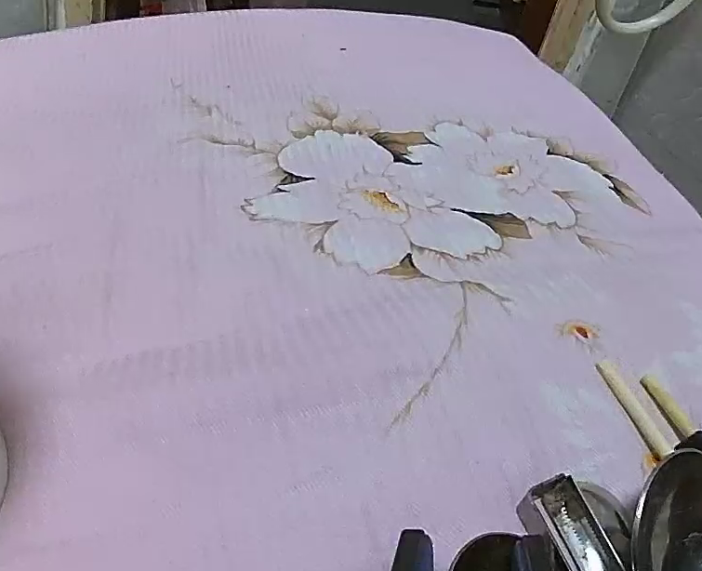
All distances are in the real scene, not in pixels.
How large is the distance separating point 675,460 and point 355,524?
3.08 inches

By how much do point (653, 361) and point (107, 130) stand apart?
24.7cm

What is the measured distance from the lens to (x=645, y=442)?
0.144 meters

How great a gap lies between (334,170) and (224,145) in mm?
51

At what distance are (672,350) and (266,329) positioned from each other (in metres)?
0.135

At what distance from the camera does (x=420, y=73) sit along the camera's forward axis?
33.4 cm

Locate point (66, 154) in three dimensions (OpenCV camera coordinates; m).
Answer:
(-0.127, -0.062, 0.227)

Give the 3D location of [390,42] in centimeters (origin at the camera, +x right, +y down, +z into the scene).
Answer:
(1.9, -16.5, 36.2)

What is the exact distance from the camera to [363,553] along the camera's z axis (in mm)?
114

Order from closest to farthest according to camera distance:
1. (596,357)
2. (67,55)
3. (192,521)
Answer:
(192,521)
(596,357)
(67,55)

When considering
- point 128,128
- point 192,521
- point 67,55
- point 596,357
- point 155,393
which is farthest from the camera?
point 67,55

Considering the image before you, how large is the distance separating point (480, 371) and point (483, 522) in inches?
1.84

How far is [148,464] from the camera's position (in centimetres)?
12.7

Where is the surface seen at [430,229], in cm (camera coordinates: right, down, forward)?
(2.9, -2.1, 21.3)

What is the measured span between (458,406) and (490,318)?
0.039 metres

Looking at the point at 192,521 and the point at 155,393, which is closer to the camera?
the point at 192,521

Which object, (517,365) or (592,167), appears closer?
(517,365)

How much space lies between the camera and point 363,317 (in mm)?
171

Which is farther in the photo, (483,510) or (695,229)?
(695,229)

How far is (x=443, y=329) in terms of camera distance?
169 mm

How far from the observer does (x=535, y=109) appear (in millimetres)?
322

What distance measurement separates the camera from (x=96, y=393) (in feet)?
0.463

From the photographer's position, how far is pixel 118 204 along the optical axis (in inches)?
8.04
